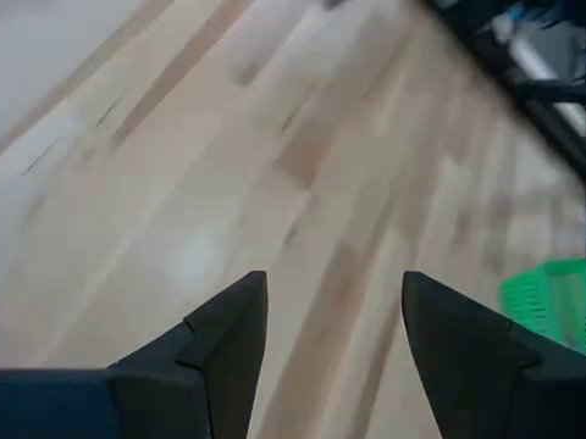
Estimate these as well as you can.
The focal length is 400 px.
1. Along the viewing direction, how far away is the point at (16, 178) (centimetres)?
Seen from the camera, the point at (16, 178) lies at a depth of 23 centimetres.
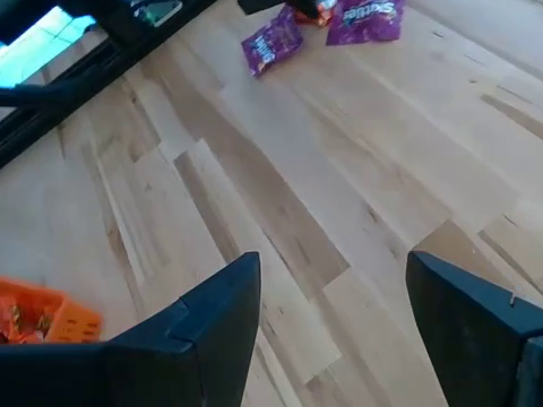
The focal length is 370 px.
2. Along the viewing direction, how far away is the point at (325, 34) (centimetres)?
Seen from the camera, the point at (325, 34) lies at a depth of 42 centimetres.
